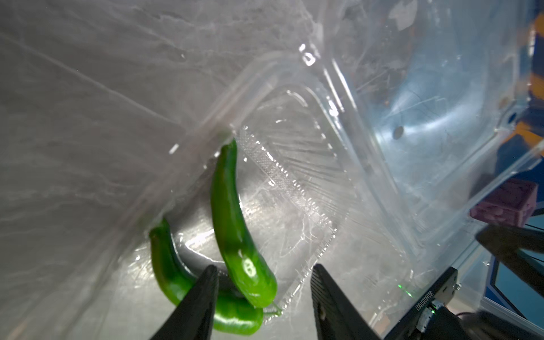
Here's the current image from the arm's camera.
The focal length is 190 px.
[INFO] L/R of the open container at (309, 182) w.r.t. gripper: right
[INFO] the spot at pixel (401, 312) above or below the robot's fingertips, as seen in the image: below
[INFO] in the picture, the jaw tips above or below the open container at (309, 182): below
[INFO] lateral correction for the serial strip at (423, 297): 263 millimeters right
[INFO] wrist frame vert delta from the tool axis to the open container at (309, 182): 9 millimeters up
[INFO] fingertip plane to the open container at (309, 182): 68 millimeters
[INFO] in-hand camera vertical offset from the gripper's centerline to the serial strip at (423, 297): 236 millimeters down
